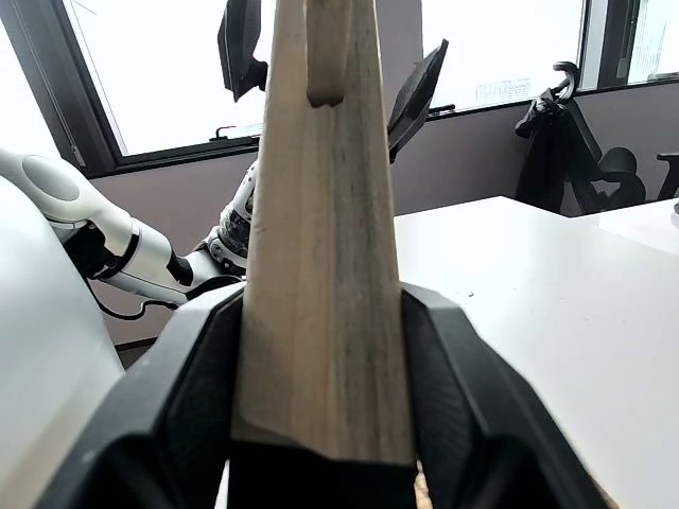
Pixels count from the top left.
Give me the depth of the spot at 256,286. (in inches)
Around 3.3 in.
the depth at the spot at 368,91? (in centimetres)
Around 10.2 cm.
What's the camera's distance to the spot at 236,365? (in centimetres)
Around 7.9 cm.
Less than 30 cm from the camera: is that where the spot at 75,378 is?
Yes.
